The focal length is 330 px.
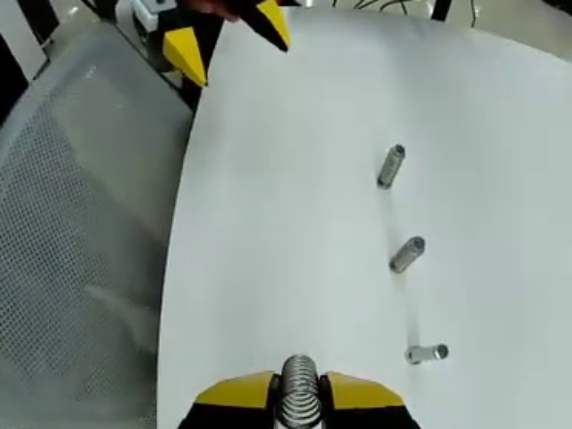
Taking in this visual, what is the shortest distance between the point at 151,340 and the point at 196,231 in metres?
0.124

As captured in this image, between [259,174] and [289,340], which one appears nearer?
[289,340]

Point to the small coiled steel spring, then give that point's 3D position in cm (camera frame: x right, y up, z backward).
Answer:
(297, 391), at (0.4, -6.4, -10.6)

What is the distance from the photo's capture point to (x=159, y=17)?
7.63 inches

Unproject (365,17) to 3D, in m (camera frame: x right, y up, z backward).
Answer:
(0.137, 0.353, -0.492)

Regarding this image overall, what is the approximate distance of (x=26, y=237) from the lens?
210mm

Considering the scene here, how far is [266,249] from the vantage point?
0.298 meters

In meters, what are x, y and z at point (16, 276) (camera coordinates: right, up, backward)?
(-0.222, -0.046, -0.195)

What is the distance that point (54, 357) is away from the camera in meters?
0.202

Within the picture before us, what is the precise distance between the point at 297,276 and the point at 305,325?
45 millimetres

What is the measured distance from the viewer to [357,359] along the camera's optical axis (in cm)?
25.0

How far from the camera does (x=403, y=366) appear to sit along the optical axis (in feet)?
0.804

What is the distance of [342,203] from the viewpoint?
31.8cm

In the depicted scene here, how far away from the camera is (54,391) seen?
0.184 m

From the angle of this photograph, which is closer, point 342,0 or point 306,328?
point 306,328

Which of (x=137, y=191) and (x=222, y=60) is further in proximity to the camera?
(x=222, y=60)

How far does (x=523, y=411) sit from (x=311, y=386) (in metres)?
0.279

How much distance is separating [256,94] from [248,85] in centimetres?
2.3
